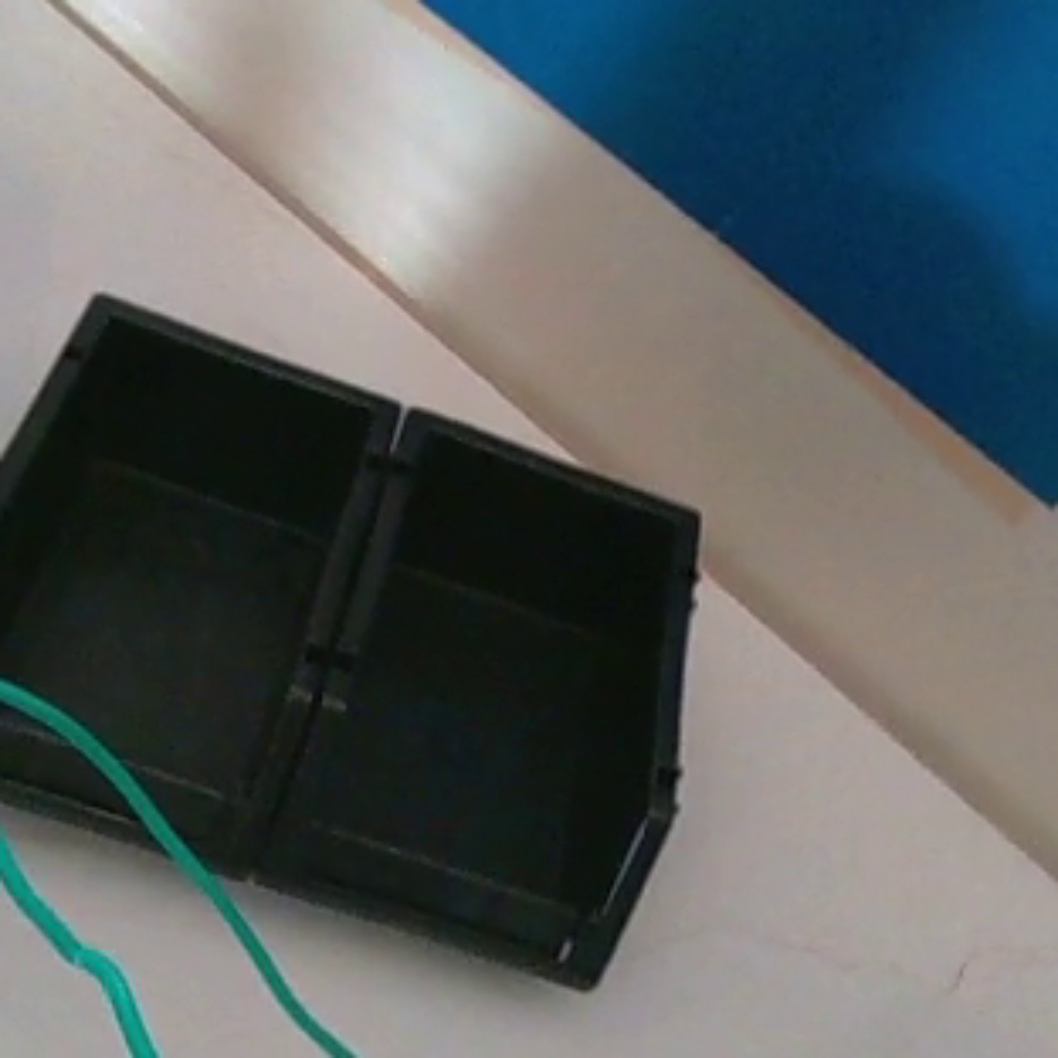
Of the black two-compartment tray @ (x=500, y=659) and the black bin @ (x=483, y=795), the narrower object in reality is the black bin.
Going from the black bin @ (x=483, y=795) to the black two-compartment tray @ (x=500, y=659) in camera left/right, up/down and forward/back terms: 0.009 m right, 0.052 m up and 0.037 m forward.
